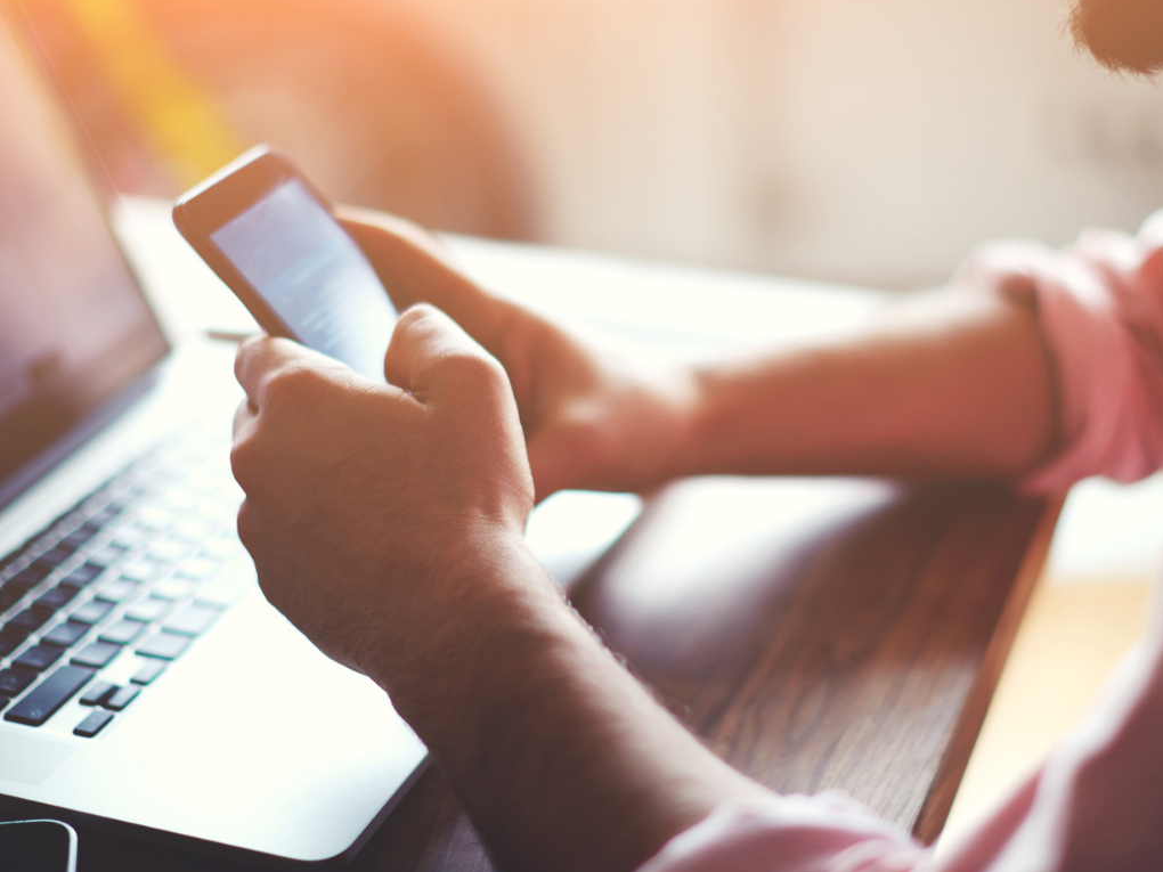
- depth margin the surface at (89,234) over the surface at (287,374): 12 centimetres
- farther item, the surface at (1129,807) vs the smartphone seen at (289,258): The smartphone seen at (289,258)
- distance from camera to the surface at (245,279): 43 centimetres
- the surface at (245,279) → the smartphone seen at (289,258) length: 2 centimetres
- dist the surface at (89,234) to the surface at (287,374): 17 centimetres
